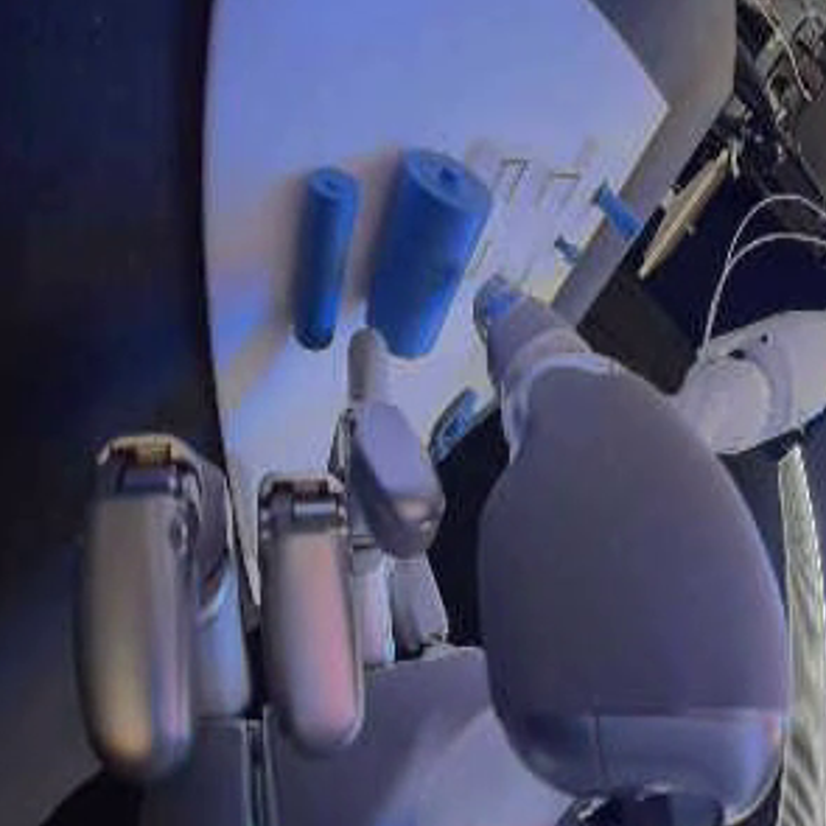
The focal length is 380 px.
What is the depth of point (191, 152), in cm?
6.6
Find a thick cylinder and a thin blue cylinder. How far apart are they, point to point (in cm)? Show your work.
Thick cylinder: at (429, 250), depth: about 11.5 cm
Thin blue cylinder: at (329, 256), depth: about 10.0 cm
Offset in the image plane: about 2.9 cm
Depth offset = 11.5 - 10.0 = 1.5 cm
Total distance = sqrt(offset in the image plane^2 + depth offset^2) = sqrt(2.9^2 + 1.5^2) = 3.3 cm
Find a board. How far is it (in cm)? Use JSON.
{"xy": [396, 18], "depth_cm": 7.6}
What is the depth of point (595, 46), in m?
0.139
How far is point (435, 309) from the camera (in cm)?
13.3
